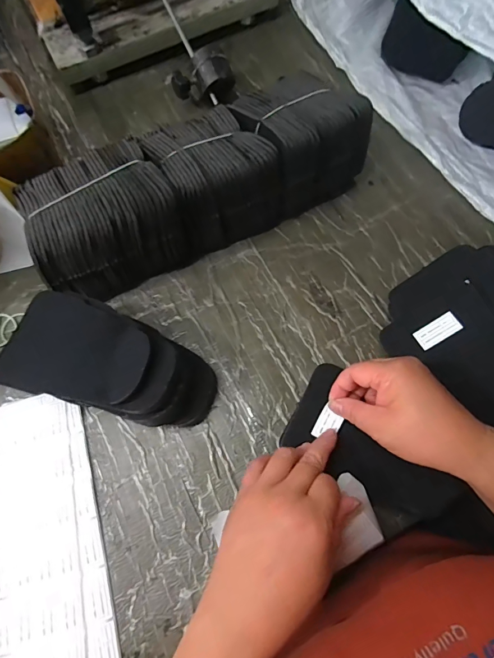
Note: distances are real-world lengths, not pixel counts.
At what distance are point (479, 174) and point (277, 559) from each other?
1.676ft

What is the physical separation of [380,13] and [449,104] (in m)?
0.19

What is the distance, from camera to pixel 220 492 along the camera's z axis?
37.3 cm

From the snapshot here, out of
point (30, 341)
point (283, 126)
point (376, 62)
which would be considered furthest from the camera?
point (376, 62)

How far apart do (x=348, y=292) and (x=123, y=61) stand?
1.567 feet

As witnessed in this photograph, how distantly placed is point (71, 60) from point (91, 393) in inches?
19.52

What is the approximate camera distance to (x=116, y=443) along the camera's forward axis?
39.7 cm

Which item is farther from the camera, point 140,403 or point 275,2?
point 275,2

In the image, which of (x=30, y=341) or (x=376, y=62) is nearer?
(x=30, y=341)

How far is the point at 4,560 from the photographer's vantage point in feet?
1.16

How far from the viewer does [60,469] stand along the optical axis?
381 millimetres

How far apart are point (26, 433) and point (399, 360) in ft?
1.24

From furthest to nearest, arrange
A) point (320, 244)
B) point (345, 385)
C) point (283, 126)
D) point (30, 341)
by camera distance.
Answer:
point (320, 244) > point (283, 126) > point (30, 341) > point (345, 385)

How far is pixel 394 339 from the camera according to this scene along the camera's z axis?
394 mm

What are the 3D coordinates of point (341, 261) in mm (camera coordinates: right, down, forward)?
(116, -83, 462)

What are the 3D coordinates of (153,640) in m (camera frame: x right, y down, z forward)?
(-0.081, 0.272, 0.329)

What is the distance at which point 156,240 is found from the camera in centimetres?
40.7

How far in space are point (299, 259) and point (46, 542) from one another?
400mm

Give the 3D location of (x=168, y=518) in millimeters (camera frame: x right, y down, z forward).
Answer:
(-76, 185, 367)

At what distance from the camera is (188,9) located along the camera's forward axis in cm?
56.7

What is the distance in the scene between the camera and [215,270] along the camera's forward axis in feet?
1.53

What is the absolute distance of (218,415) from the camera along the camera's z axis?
40.4 cm

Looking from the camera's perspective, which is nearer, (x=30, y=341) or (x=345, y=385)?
(x=345, y=385)
